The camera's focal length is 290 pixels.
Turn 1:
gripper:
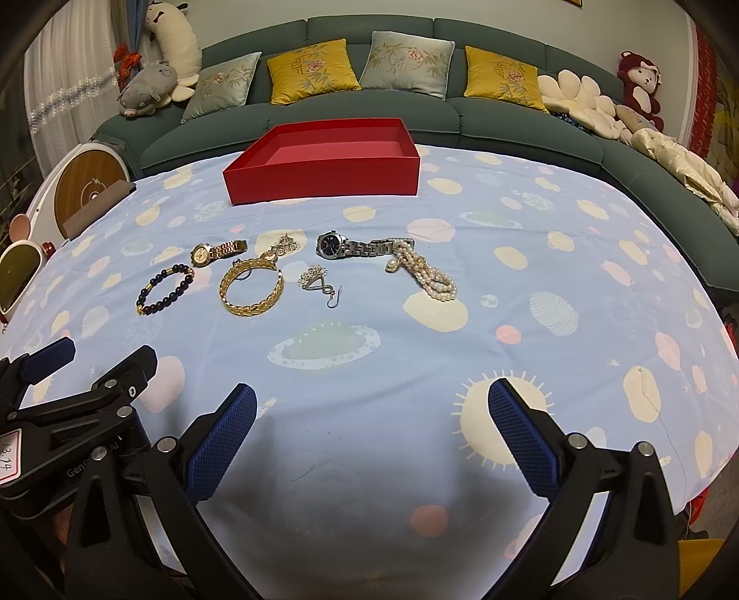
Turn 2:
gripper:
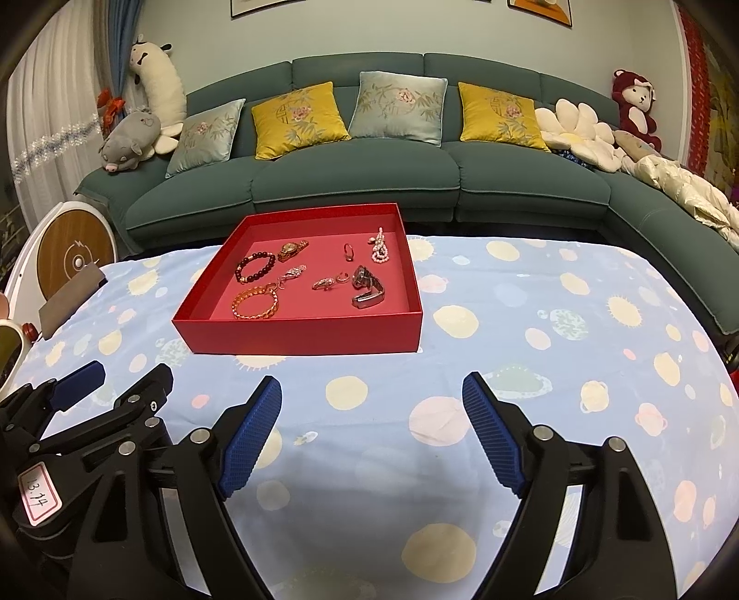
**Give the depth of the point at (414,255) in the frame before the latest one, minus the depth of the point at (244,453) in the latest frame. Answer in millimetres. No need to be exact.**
154

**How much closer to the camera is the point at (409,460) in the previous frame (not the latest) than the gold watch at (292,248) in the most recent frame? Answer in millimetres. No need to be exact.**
257

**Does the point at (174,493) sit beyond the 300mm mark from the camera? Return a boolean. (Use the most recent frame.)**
false

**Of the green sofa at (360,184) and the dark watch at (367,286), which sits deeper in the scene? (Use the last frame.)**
green sofa

